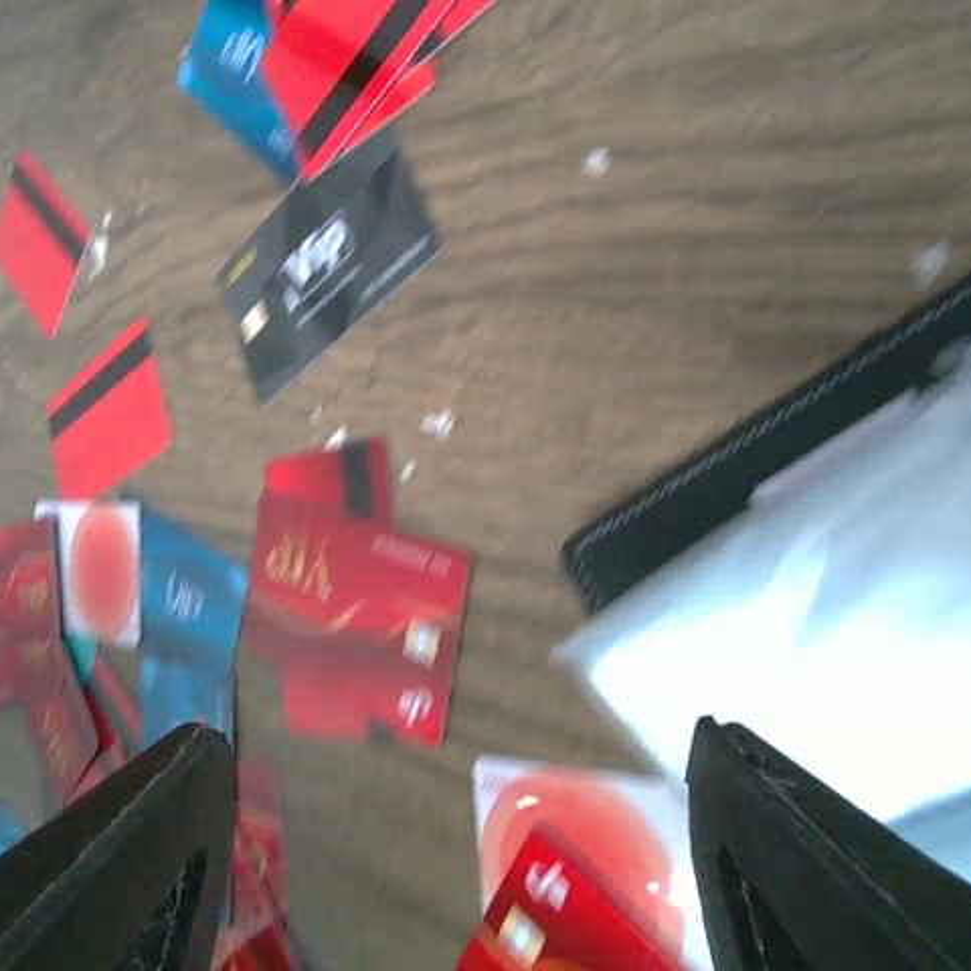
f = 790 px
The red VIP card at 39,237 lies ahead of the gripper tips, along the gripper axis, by 29.5 centimeters.
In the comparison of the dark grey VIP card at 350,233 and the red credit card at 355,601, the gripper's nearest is the red credit card.
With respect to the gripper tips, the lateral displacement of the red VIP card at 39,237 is 19.1 centimeters to the left.
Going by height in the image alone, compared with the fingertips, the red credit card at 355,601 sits higher.
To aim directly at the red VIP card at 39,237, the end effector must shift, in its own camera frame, up.
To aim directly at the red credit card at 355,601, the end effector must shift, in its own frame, down.
